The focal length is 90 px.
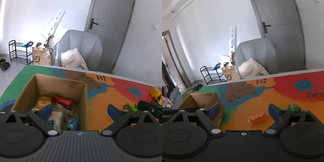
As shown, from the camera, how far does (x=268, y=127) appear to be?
0.829 ft

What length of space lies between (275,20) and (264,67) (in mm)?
1160

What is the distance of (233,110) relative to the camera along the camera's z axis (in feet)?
1.20

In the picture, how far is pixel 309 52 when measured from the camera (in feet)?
4.36

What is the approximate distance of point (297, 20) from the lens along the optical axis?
1.29 metres

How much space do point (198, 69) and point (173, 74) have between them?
1161 millimetres

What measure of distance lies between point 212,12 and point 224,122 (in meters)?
2.21

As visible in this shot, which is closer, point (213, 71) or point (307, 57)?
point (307, 57)

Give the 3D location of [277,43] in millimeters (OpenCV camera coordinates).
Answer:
(692, -746, 1677)

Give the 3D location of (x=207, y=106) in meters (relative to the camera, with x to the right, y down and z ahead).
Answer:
(-0.107, 0.076, 0.259)

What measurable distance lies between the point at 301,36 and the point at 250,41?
1.22 m

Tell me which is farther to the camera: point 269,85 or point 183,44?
point 183,44

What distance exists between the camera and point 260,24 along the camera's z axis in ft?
5.09

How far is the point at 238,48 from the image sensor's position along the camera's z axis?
3.455ft

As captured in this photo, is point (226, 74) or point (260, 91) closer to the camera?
point (260, 91)

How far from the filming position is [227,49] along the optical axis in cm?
199.9

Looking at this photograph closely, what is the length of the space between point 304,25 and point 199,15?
2.31 meters

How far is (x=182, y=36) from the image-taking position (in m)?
2.07

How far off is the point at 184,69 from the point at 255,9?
8.380 ft

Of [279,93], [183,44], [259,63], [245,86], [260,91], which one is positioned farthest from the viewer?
[183,44]

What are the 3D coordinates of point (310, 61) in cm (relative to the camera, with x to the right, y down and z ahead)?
(126.3, -37.9, 139.1)

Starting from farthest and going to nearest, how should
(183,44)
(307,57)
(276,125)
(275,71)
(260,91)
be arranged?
1. (183,44)
2. (307,57)
3. (275,71)
4. (260,91)
5. (276,125)

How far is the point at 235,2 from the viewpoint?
1394 millimetres
